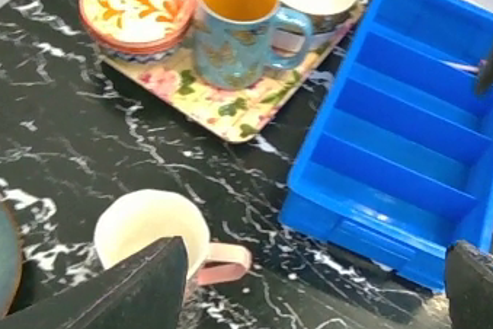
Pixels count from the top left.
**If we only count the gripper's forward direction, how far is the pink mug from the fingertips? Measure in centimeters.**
18.2 centimetres.

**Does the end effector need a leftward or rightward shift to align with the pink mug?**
Left.

